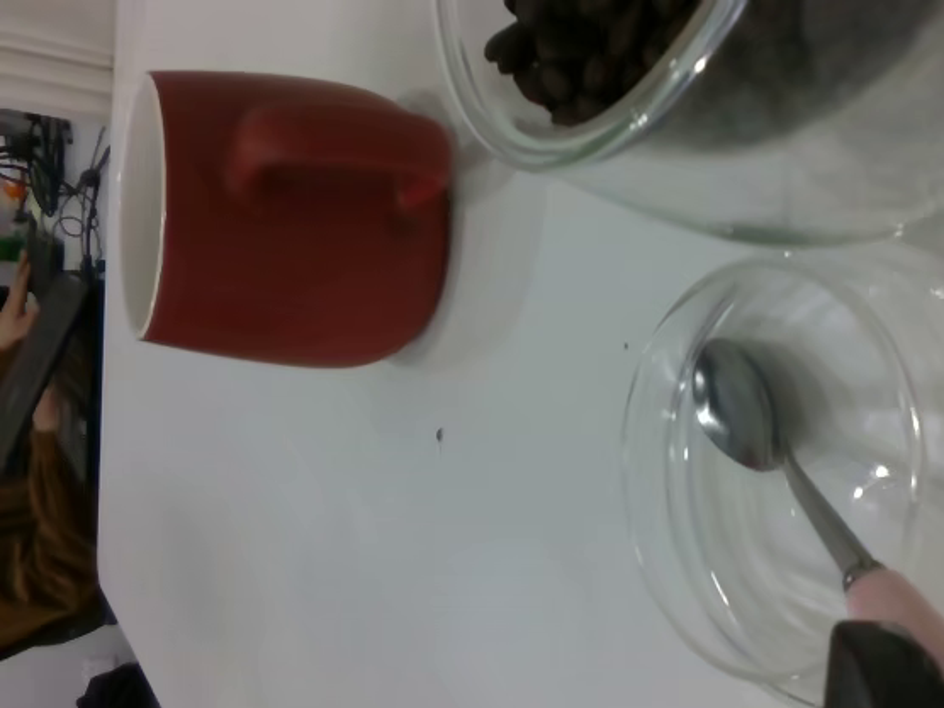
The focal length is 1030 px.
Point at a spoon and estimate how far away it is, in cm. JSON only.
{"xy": [737, 415], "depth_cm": 20.3}
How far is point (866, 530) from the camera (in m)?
0.187
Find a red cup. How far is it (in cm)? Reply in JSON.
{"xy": [284, 199], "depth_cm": 28.7}
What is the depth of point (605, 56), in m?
0.136
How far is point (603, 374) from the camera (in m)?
0.257
